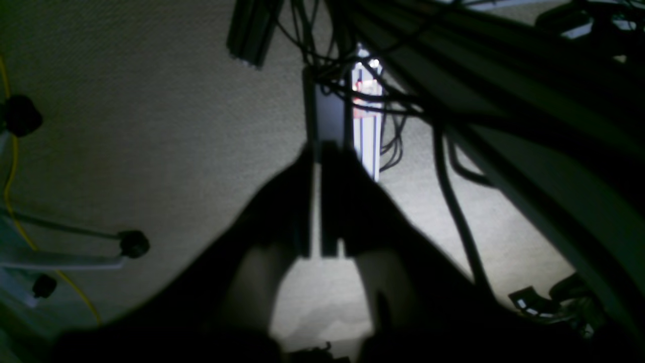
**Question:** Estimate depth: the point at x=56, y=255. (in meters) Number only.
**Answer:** 0.769

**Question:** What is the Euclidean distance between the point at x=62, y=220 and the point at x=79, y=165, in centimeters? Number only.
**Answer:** 21.8

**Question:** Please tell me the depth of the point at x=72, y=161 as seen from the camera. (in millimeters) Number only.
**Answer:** 638

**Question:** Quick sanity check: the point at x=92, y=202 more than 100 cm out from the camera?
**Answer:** no

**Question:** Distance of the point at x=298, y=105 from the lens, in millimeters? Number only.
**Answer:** 598

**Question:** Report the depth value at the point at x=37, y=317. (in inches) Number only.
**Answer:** 37.6

